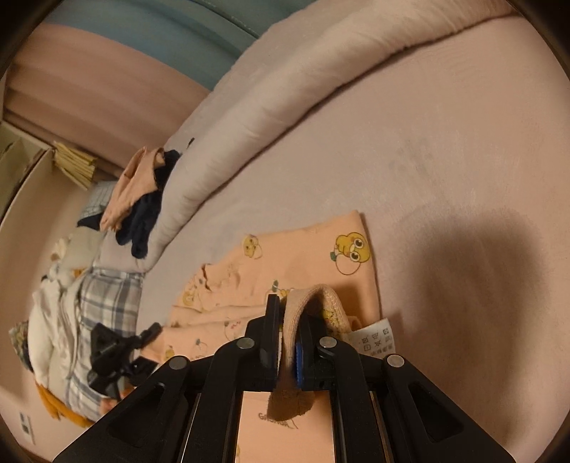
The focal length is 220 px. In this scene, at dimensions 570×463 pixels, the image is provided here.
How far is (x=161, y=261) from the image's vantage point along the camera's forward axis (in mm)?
516

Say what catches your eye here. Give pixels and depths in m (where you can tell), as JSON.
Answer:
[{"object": "care label", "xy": [378, 338], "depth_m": 0.104}, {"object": "ribbed cuff band", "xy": [295, 323]}]

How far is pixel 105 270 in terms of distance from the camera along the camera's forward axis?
2.034ft

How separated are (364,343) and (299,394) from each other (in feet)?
0.15

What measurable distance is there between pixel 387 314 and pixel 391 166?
10.4 centimetres

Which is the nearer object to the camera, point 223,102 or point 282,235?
point 282,235

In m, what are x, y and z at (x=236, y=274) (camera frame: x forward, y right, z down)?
(0.218, -0.052, 0.032)

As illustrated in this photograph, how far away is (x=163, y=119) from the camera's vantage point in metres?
0.79

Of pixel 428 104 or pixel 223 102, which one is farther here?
pixel 223 102

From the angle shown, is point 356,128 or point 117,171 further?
point 117,171

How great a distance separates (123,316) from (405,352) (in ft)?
2.58

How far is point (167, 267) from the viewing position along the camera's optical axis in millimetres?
456

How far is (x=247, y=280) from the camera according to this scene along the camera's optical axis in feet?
0.68

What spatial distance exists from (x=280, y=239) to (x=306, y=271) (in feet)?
0.14

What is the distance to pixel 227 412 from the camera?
0.04 m

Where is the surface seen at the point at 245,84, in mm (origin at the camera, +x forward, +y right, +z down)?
(384, -94, -350)

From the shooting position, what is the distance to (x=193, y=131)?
534mm

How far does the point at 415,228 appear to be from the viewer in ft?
0.38
